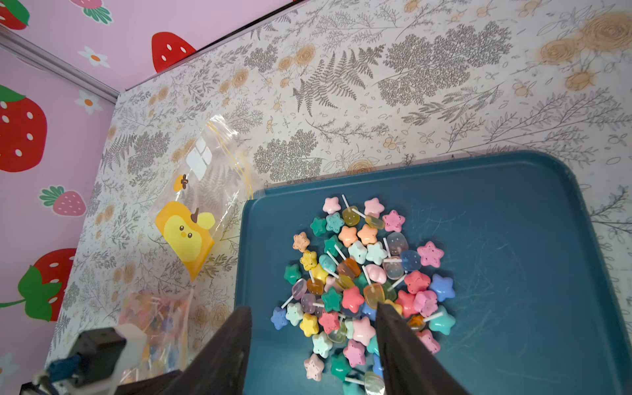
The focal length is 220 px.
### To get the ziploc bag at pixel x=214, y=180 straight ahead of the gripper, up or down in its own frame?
down

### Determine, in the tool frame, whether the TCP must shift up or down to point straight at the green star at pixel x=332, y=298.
down

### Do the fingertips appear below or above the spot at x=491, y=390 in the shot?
above

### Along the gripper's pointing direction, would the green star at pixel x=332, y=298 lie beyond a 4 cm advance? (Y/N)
Y

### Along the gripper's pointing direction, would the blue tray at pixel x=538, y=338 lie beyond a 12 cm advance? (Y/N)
N

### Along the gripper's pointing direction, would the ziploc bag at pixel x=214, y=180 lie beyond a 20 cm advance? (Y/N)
Y

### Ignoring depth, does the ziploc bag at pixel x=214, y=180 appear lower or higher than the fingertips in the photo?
higher

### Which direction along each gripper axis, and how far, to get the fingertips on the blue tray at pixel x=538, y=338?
190 mm to the right, 97 mm down, 55 mm forward

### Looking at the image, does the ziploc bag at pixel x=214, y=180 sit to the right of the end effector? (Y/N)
N

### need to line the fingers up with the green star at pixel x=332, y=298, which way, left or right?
right

